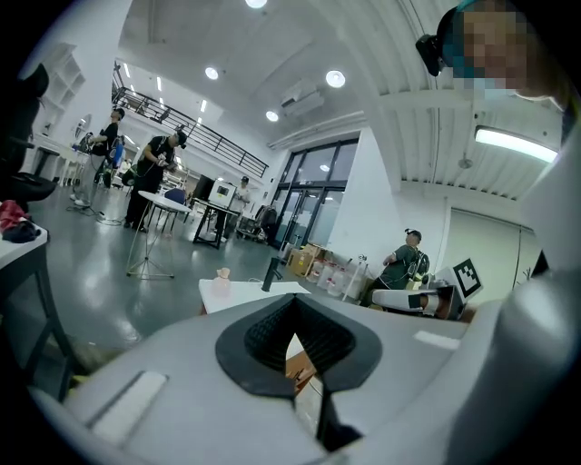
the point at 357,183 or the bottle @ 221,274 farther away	the point at 357,183
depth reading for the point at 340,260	2.80 m
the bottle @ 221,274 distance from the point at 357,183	3.41 m
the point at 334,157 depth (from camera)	4.13 m
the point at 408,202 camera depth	2.16 m
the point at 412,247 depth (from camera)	1.67 m
